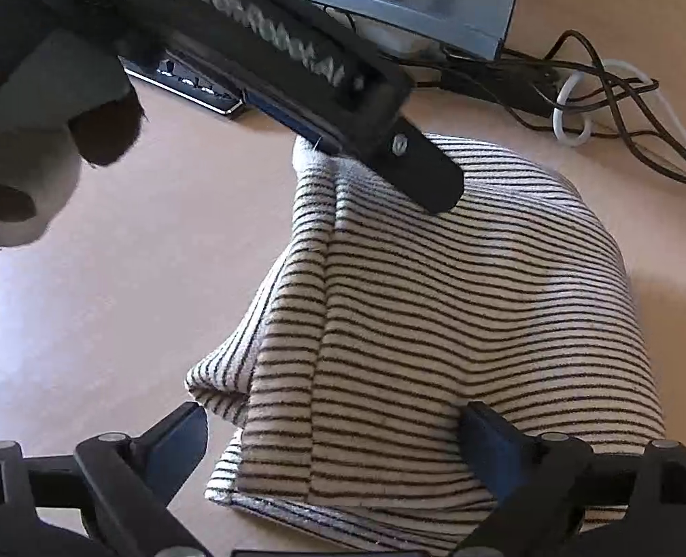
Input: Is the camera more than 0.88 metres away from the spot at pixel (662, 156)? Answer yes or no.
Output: No
